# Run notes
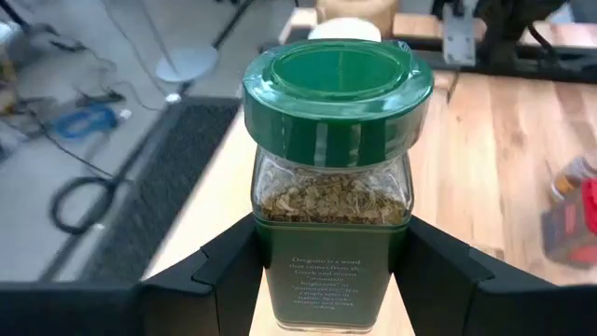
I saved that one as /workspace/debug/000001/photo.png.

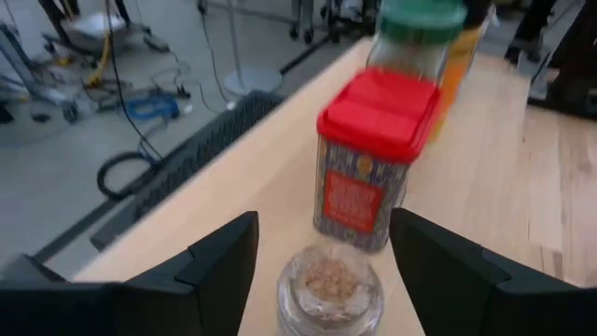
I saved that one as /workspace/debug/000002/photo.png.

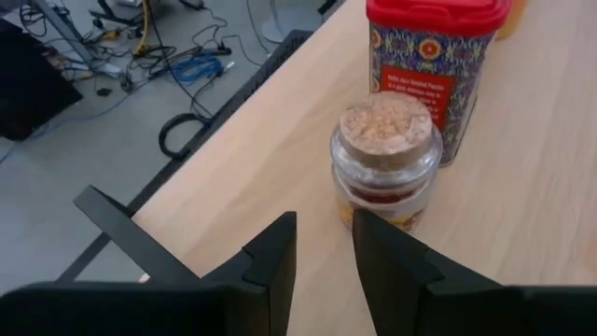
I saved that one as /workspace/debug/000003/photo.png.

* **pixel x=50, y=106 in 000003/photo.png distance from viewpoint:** 1.867 m
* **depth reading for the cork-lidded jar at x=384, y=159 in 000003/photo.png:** 0.102 m
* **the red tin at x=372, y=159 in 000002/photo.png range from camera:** 0.137 m
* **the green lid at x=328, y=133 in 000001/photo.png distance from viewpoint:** 0.056 m
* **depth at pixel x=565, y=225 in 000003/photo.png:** 0.130 m
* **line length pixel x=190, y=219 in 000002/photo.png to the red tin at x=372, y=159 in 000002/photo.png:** 0.126 m
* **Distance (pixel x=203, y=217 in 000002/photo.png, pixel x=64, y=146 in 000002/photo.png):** 1.916 m
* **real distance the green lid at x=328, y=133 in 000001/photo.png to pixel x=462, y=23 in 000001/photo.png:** 0.662 m
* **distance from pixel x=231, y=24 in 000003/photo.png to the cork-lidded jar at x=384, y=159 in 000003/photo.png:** 2.408 m
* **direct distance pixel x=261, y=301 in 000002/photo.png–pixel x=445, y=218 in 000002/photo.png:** 0.127 m
